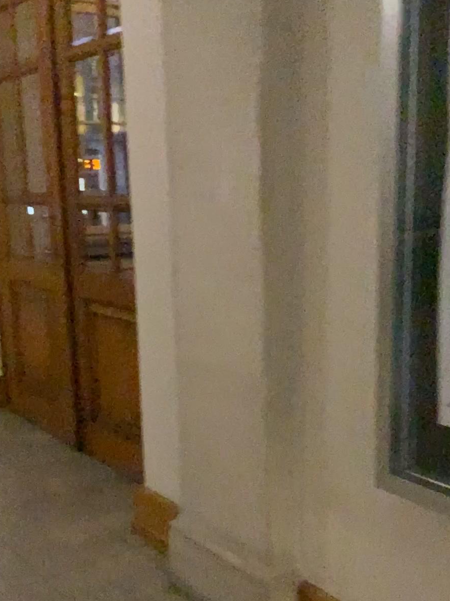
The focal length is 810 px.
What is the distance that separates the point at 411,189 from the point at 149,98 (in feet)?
4.28

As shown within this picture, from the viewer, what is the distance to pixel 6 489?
13.1ft

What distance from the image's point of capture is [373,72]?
195 centimetres

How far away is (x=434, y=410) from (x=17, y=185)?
11.5 ft

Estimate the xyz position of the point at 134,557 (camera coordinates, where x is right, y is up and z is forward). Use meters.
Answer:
(-0.37, -1.04, 3.24)

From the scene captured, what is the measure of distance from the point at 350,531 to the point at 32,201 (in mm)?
2997

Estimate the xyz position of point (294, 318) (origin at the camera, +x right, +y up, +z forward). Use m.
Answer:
(0.21, -0.05, 2.41)

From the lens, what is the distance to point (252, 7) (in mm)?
2368

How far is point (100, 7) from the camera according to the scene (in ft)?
12.9

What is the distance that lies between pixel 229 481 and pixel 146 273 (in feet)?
3.13

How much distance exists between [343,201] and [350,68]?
36 centimetres

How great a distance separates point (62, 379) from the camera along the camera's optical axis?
181 inches

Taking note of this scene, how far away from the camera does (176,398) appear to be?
10.1ft

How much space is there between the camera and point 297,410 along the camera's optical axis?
8.09 feet

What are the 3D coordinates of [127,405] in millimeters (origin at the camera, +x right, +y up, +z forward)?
(-496, -535, 4089)

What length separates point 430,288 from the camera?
194 cm

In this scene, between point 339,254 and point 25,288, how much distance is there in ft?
9.96

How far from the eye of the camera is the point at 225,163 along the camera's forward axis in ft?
8.28
